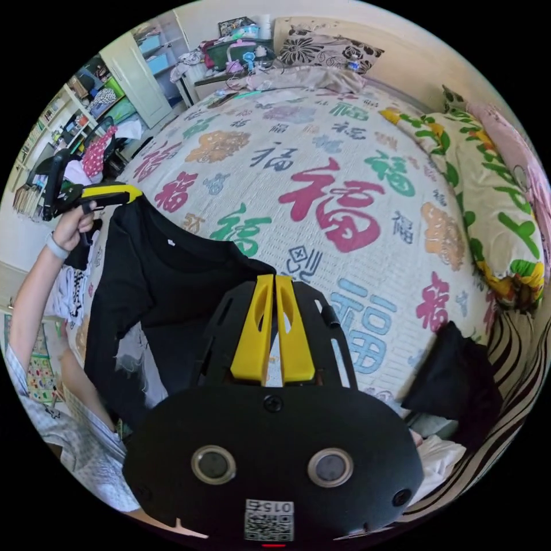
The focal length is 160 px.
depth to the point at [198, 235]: 0.28 meters
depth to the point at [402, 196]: 0.27 meters
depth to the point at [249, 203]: 0.28 meters
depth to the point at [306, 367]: 0.06 meters
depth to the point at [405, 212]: 0.26 meters
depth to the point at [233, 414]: 0.04 meters
